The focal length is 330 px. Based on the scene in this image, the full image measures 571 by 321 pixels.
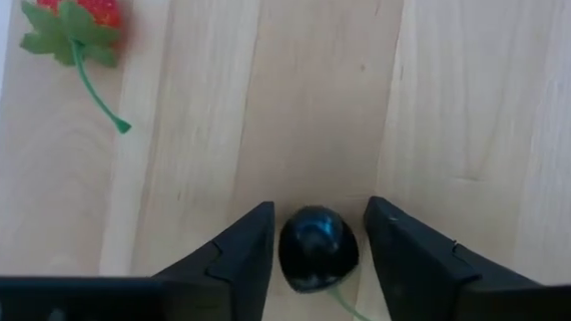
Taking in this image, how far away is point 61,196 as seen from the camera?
0.103 meters

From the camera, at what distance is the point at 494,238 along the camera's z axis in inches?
3.65

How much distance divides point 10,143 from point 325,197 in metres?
0.100

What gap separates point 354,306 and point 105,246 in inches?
3.11

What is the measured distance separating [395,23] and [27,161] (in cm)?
12.0

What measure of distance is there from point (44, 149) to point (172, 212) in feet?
0.148

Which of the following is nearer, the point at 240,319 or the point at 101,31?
the point at 240,319

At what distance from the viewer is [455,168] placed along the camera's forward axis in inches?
3.65

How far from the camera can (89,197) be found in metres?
0.102

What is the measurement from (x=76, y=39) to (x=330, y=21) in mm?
76

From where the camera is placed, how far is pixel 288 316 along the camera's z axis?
98 mm

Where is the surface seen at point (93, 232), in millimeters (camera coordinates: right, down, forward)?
(-60, 22, 102)

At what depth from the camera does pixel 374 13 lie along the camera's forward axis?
0.304ft

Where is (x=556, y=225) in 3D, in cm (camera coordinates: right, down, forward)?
(7.8, 1.9, 9.1)

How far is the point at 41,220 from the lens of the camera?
10.4cm

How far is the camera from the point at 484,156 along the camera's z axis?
9.2cm

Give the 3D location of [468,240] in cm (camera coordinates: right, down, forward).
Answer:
(5.4, 2.3, 9.4)

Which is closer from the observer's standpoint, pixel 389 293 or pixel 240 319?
pixel 240 319

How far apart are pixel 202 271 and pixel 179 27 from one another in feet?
0.232

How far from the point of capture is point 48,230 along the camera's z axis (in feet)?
0.341
